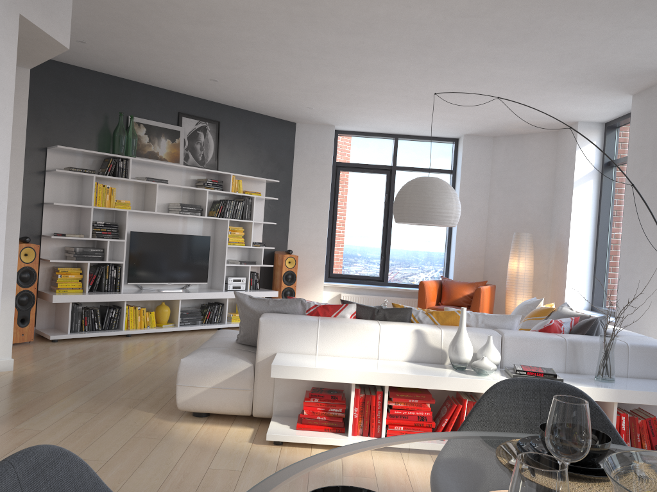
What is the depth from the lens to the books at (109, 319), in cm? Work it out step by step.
Opposite edges: (111, 306), (105, 330)
True size parallel to the image plane ~ 28.0 cm
Apparent size = sqrt((111 - 105)**2 + (330 - 306)**2) = 25 px
Focal length ~ 570 px
Depth = focal length * true size / apparent size = 570 * 28.0 / 25 = 638.4 cm
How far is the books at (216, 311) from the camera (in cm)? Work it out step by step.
Opposite edges: (217, 302), (218, 323)
True size parallel to the image plane ~ 28.2 cm
Apparent size = sqrt((218 - 217)**2 + (323 - 302)**2) = 21 px
Depth = focal length * true size / apparent size = 570 * 28.2 / 21 = 765.4 cm
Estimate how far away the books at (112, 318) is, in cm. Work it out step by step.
Opposite edges: (115, 307), (110, 329)
True size parallel to the image plane ~ 26.1 cm
Apparent size = sqrt((115 - 110)**2 + (329 - 307)**2) = 23 px
Depth = focal length * true size / apparent size = 570 * 26.1 / 23 = 646.8 cm
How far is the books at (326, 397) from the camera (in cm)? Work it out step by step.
Opposite edges: (305, 394), (345, 397)
True size parallel to the image plane ~ 25.8 cm
Apparent size = sqrt((345 - 305)**2 + (397 - 394)**2) = 40 px
Depth = focal length * true size / apparent size = 570 * 25.8 / 40 = 367.6 cm
